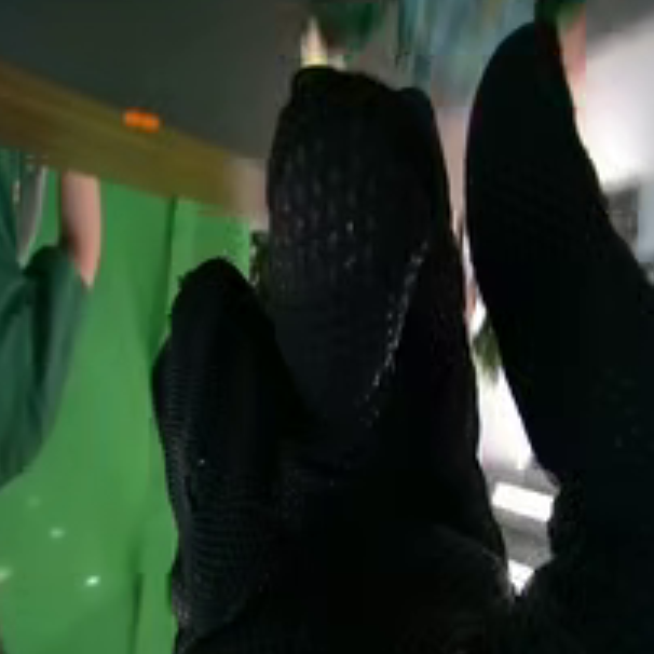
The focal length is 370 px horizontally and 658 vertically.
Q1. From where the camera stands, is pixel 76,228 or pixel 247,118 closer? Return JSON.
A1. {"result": "pixel 247,118"}

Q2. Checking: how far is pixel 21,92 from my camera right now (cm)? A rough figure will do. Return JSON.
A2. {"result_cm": 22}

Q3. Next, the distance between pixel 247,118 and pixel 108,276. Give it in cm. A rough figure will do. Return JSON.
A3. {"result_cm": 104}

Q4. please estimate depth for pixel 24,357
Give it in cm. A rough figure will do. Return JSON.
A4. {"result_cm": 69}

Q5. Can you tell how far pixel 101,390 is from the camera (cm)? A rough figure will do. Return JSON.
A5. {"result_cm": 113}

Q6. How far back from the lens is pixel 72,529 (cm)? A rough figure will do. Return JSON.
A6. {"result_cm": 109}

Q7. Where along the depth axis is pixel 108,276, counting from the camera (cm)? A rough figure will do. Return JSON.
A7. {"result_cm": 113}

